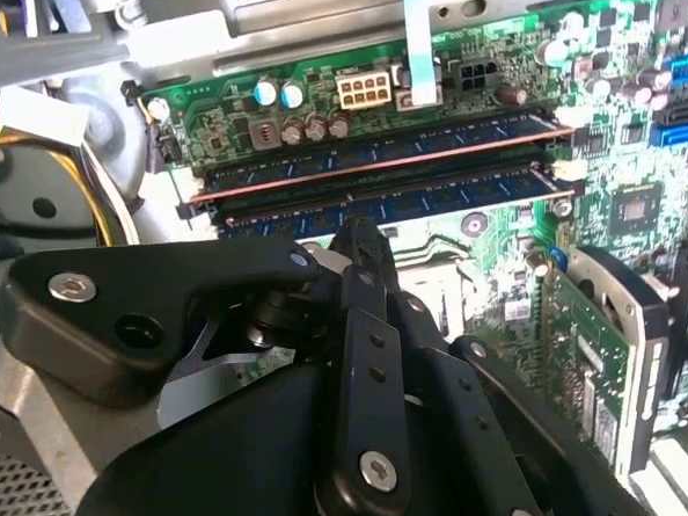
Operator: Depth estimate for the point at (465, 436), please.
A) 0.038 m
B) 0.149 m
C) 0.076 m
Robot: C
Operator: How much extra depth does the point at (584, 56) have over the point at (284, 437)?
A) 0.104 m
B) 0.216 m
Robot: A
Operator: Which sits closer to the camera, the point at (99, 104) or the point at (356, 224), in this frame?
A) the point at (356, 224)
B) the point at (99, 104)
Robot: A
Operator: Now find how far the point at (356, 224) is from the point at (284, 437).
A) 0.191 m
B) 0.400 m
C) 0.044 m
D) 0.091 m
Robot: D
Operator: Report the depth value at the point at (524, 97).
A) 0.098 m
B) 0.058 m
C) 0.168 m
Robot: C
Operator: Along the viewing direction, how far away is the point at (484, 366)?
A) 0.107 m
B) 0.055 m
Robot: A
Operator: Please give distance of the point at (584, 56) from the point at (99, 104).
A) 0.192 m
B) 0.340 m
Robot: A
